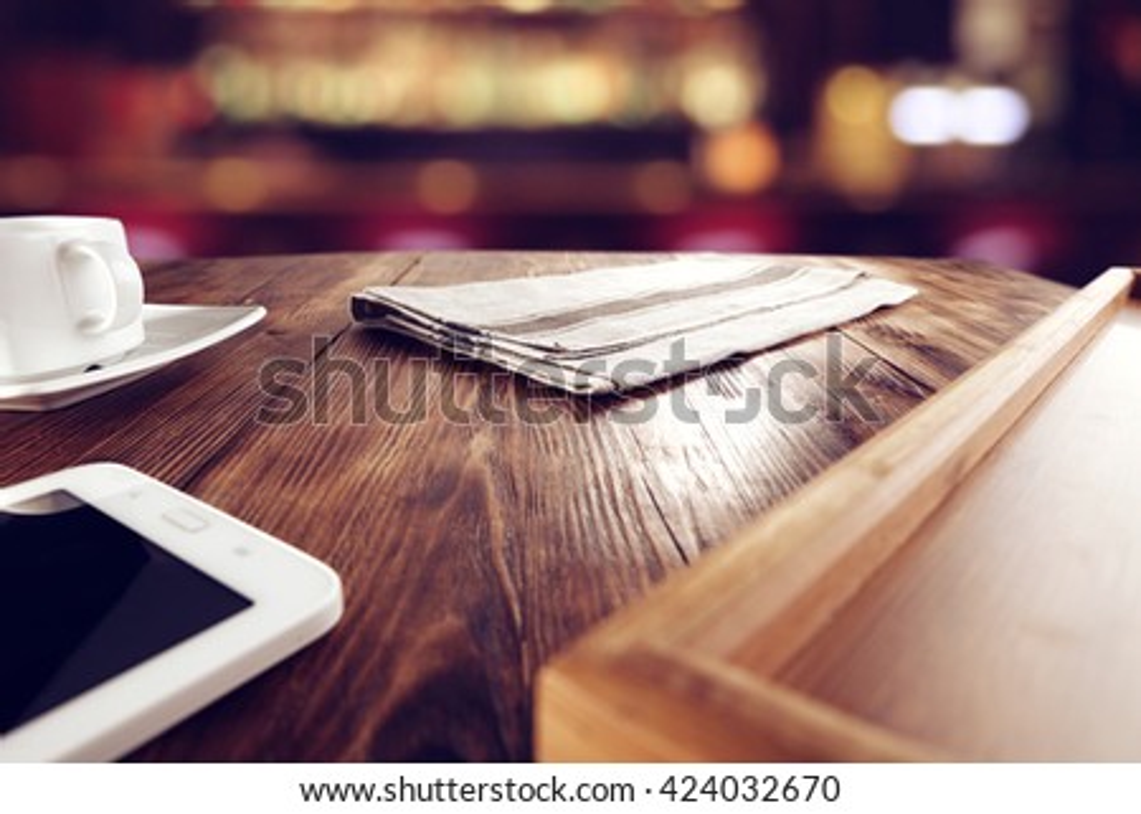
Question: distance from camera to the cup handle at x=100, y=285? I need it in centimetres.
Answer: Looks like 57.9 centimetres.

